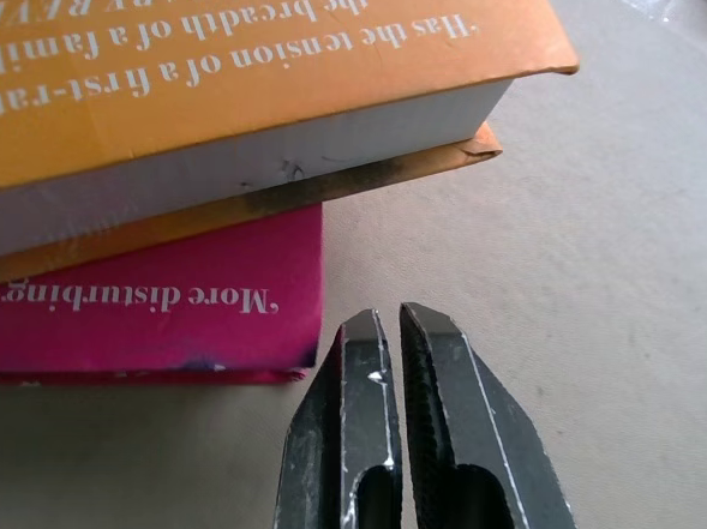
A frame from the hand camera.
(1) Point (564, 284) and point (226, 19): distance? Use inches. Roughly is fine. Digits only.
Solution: 5
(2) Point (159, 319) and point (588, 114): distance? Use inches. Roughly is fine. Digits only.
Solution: 6
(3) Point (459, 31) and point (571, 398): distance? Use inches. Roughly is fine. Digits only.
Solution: 4
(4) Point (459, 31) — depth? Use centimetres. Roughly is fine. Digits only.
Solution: 9
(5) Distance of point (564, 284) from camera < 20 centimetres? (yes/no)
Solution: yes
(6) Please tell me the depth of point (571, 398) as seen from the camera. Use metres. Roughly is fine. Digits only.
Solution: 0.13
